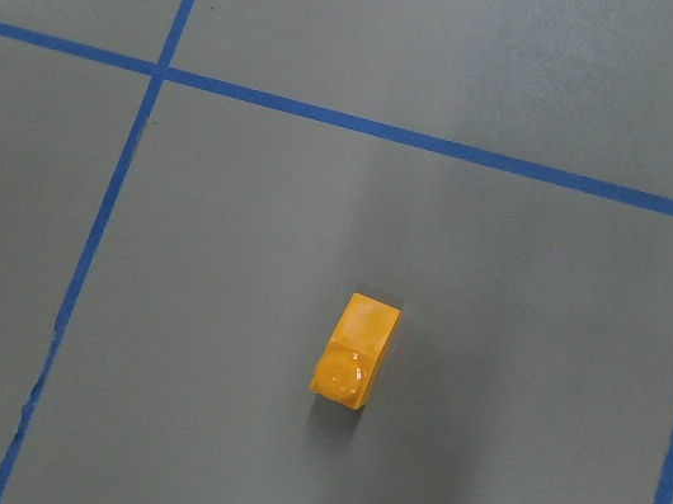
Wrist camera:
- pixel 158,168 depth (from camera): 42 centimetres
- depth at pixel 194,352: 40 centimetres
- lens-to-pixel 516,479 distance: 35 centimetres
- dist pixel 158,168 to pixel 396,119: 17 centimetres
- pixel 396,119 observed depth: 39 centimetres
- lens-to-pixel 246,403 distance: 39 centimetres
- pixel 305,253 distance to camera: 39 centimetres
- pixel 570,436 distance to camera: 35 centimetres
